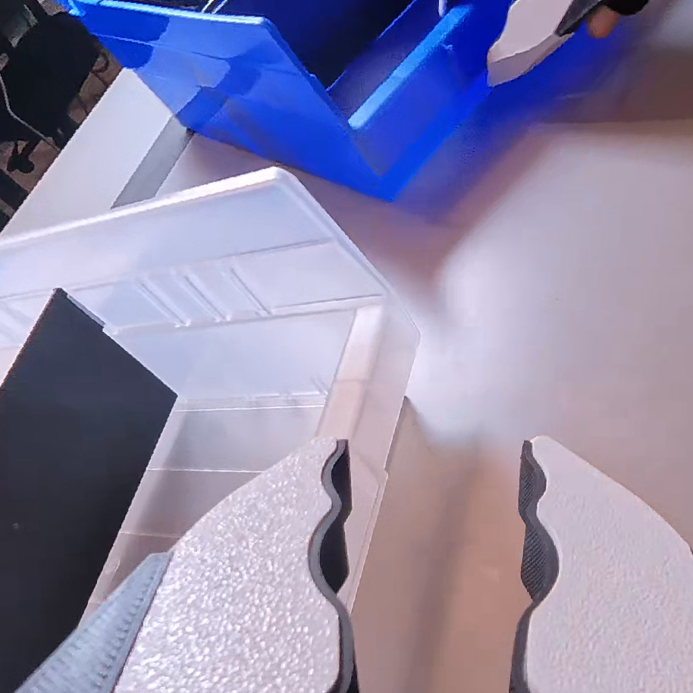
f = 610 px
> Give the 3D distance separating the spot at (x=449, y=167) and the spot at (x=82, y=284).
Approx. 19.0 centimeters.
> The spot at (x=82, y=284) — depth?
Approx. 29.5 centimeters.
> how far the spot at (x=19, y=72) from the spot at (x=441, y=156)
Approx. 216.0 centimeters.
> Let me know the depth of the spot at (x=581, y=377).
Approx. 22.7 centimeters.
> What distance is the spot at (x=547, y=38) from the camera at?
Approx. 29.7 centimeters.
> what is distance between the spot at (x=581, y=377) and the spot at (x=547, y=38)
Approx. 15.9 centimeters.
